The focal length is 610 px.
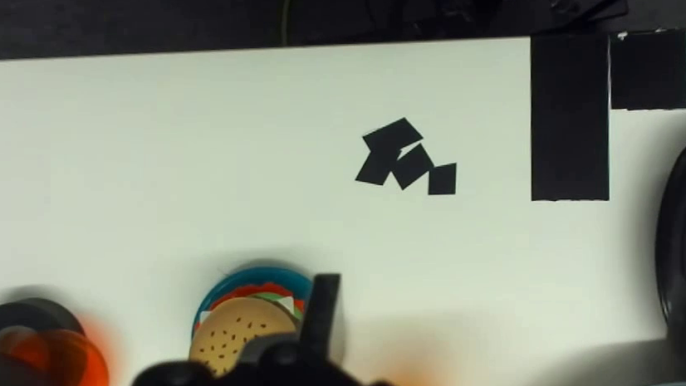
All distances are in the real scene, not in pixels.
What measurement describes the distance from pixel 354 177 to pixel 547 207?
0.127m

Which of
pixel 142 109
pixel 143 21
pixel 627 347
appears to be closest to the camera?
pixel 627 347

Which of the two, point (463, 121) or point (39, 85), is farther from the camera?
point (39, 85)

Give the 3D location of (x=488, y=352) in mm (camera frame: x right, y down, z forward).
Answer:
(95, 104, 388)

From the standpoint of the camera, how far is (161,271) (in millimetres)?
411

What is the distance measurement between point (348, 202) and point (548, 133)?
5.38 inches

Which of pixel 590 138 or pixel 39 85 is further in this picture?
pixel 39 85

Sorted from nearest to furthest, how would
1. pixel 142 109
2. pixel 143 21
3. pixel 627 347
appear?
pixel 627 347 → pixel 142 109 → pixel 143 21

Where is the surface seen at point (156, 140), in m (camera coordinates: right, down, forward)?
(-0.122, -0.034, 0.413)

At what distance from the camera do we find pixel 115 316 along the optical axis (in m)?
0.414

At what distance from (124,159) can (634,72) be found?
0.336 m

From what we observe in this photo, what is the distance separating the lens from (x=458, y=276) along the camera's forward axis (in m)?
0.390

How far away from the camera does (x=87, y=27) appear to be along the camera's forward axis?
1.244 meters

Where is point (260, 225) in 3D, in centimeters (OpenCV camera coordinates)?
(-5.4, 2.2, 40.5)

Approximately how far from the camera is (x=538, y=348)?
1.260 ft

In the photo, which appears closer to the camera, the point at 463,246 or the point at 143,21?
the point at 463,246

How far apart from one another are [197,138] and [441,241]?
174 mm

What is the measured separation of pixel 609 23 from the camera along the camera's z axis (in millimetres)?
1130

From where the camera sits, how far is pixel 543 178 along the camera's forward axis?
1.264ft

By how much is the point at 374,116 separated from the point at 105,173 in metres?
0.181

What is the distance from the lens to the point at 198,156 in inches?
16.12

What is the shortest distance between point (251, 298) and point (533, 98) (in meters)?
0.216

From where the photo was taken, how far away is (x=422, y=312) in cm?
39.2
